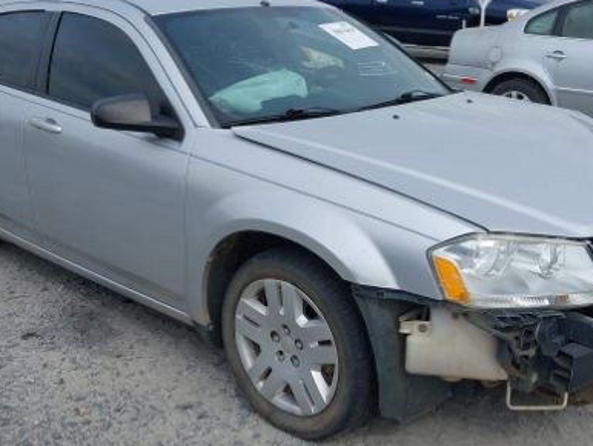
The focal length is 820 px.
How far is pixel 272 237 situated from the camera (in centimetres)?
308

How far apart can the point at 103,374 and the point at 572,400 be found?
6.45 ft

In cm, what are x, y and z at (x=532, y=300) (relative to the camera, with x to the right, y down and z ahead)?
(75, 25, 260)

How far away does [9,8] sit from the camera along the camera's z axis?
14.8 feet

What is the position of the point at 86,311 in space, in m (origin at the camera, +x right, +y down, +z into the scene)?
(-1.09, 0.46, 4.28)

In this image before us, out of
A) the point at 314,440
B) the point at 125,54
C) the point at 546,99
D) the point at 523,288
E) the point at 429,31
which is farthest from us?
the point at 429,31

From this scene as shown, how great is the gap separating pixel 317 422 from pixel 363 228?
0.78 metres

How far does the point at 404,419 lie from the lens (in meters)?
2.82

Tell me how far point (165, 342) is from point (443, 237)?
1809 millimetres

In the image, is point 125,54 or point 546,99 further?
point 546,99

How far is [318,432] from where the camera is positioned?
9.95ft

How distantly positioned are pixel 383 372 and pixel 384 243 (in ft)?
1.44

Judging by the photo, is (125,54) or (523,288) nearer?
(523,288)

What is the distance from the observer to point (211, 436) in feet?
10.5

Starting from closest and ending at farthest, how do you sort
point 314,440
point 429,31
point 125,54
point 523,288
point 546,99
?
point 523,288, point 314,440, point 125,54, point 546,99, point 429,31

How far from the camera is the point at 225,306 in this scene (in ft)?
10.8

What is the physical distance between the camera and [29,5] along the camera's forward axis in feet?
14.3

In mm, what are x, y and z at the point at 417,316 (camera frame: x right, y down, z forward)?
(403, 309, 2738)

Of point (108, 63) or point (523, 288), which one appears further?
point (108, 63)

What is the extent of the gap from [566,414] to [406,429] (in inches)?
26.4

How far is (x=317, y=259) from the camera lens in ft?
9.57

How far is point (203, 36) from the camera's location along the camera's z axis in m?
3.66

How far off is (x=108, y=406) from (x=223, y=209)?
974 mm
